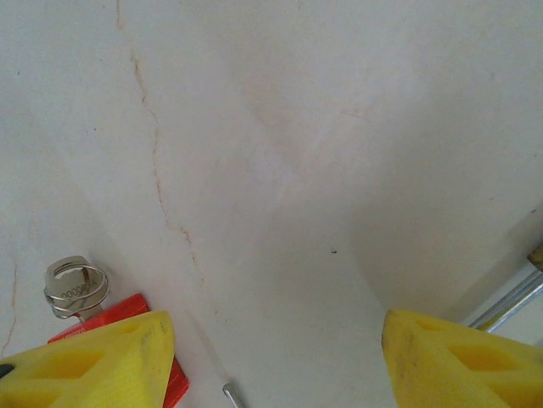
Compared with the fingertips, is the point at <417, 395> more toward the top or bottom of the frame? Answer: bottom
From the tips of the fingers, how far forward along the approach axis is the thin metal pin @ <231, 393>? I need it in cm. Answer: approximately 1.4 centimeters
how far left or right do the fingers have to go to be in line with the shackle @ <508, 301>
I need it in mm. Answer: right by 62 millimeters
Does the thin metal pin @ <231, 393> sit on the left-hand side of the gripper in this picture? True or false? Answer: true
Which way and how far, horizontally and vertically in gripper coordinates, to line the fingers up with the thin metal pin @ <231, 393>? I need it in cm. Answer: left by 1.7 centimeters; down by 5.0 centimeters
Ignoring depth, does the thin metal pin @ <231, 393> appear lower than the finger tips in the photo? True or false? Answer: true
